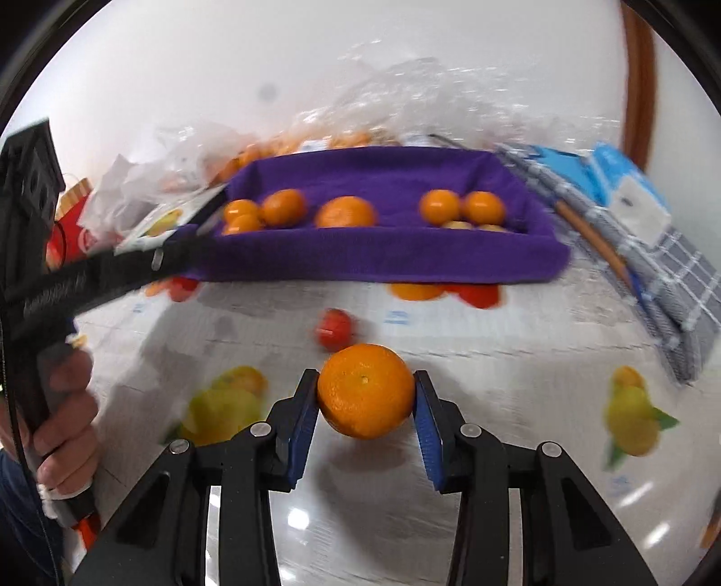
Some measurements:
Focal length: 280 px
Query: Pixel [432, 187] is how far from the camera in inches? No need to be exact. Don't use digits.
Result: eleven inches
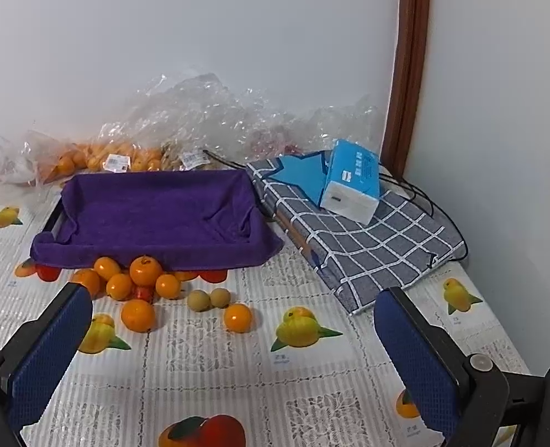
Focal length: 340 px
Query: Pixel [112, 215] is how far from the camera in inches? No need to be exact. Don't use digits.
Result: twenty-one inches
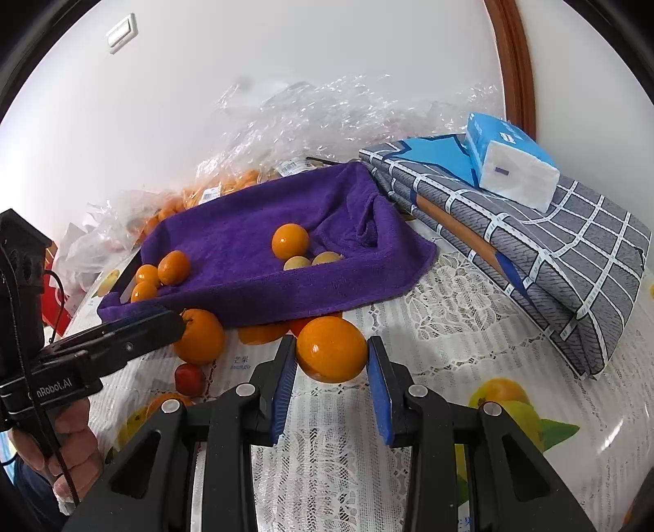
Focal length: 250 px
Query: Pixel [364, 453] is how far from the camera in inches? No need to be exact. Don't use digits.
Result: four inches
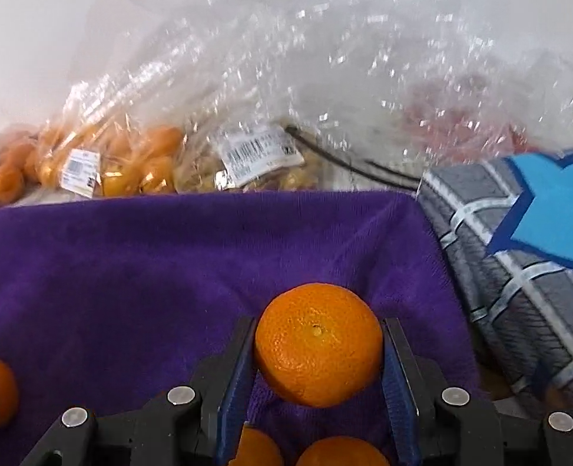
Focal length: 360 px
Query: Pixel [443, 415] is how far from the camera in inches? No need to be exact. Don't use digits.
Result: three inches
